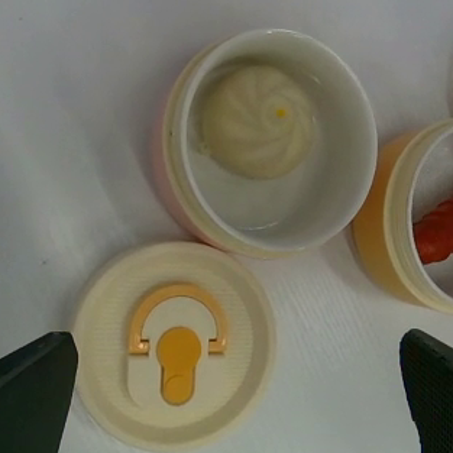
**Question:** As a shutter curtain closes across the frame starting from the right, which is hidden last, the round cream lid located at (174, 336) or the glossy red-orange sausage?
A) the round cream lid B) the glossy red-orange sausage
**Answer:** A

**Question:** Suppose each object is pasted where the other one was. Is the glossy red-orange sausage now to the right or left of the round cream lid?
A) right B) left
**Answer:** B

